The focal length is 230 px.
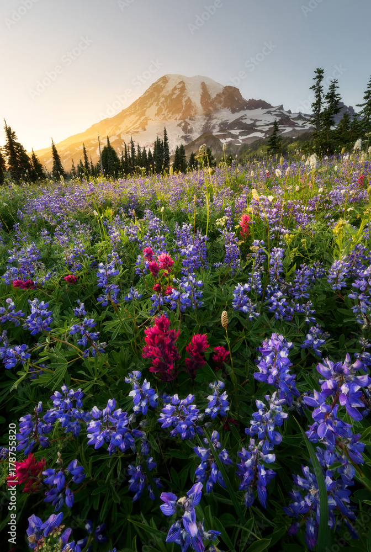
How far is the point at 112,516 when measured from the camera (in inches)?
52.1

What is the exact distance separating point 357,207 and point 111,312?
5.03 meters

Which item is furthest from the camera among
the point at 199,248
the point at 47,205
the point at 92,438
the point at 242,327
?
the point at 47,205

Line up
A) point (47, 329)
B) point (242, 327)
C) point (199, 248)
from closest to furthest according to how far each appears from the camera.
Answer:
point (47, 329), point (242, 327), point (199, 248)

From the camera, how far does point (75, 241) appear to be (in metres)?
4.25

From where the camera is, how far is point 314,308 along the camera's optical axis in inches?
104

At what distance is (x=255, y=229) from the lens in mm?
4363

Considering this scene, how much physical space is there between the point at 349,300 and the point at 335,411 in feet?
6.64

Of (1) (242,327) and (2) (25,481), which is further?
(1) (242,327)

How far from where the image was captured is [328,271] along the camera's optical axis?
9.20ft

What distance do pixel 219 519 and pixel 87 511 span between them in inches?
31.3

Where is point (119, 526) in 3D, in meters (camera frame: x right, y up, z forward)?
(-0.40, -1.54, 1.38)

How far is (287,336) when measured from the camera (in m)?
2.19

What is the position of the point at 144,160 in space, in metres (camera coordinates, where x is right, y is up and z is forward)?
(-11.69, 33.32, 64.94)

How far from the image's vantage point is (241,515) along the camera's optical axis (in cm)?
102

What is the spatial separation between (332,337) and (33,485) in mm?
2799

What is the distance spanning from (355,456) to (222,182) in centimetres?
786

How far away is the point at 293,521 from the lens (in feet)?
3.99

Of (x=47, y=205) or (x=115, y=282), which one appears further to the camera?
(x=47, y=205)

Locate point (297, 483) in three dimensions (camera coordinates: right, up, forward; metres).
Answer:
(0.56, -1.03, 1.12)

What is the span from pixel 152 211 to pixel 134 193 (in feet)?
9.01

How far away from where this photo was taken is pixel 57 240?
14.9 feet
